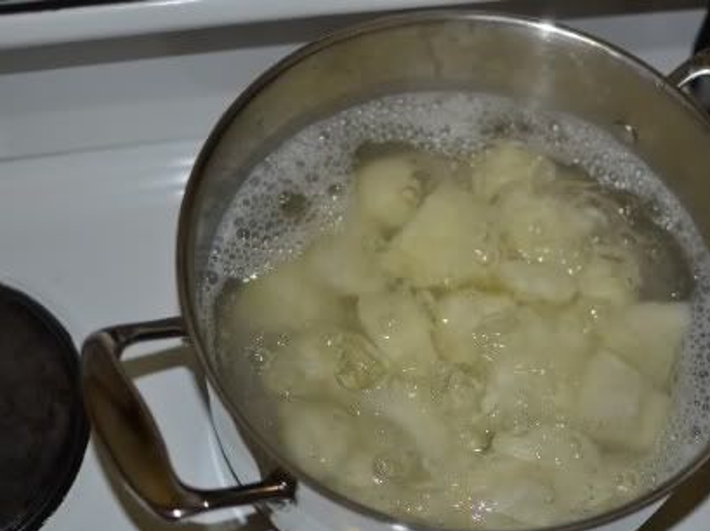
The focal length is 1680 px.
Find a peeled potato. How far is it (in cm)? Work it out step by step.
Location: (443, 242)
Edges: (394, 276), (486, 212)
Span in pixels = sqrt((486 - 394)^2 + (276 - 212)^2) = 112 px
Real span ≈ 5.4 cm
Depth = focal length * real span / span in pixels = 1680 * 5.4 / 112 = 81.0 cm
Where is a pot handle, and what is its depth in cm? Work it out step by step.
Location: (144, 432)
Edges: (85, 340), (207, 511)
Span in pixels = sqrt((207 - 85)^2 + (511 - 340)^2) = 210 px
Real span ≈ 8.5 cm
Depth = focal length * real span / span in pixels = 1680 * 8.5 / 210 = 68.0 cm
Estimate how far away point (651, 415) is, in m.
0.775
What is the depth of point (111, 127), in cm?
85.9
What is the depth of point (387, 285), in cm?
79.8
